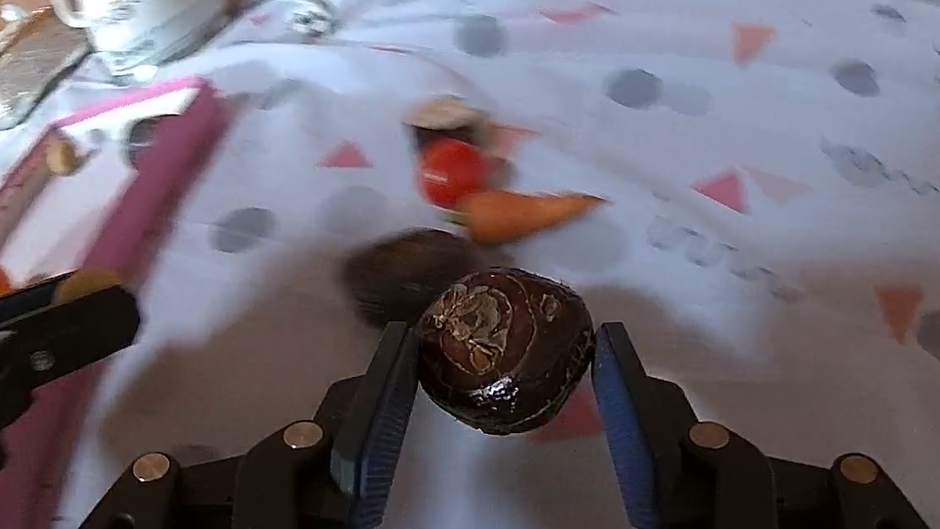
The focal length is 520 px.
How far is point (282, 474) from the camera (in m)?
0.066
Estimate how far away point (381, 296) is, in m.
0.163
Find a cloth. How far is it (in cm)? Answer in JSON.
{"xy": [894, 221], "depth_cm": 18.7}
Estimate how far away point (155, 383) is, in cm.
16.1
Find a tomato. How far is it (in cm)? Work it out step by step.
Position in the image: (451, 164)
Endpoints: (419, 173), (487, 173)
Span in the image = 487 - 419 = 68 px
Physical span ≈ 2.8 cm
Distance = focal length × physical span / span in the image = 520 × 2.8 / 68 = 21.4 cm
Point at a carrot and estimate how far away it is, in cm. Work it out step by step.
Position in the image: (494, 217)
Endpoints: (450, 217), (575, 217)
Span in the image = 575 - 450 = 125 px
Physical span ≈ 5.0 cm
Distance = focal length × physical span / span in the image = 520 × 5.0 / 125 = 20.8 cm
